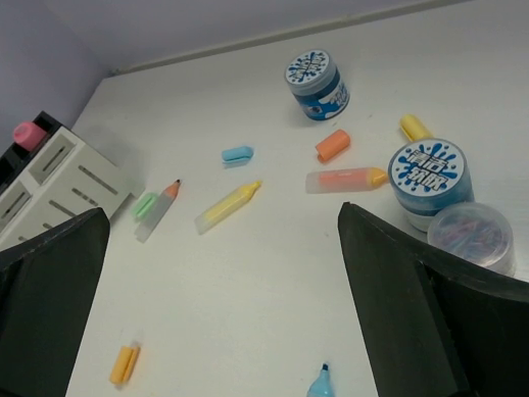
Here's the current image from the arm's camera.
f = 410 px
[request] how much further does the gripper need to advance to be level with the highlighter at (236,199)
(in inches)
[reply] 8.5
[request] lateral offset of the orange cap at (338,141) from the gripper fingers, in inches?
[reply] 5.0 right
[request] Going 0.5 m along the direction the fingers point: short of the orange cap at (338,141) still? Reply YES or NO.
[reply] NO
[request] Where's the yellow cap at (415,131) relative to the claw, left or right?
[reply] right
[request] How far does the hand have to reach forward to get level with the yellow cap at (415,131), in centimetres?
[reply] 22.0
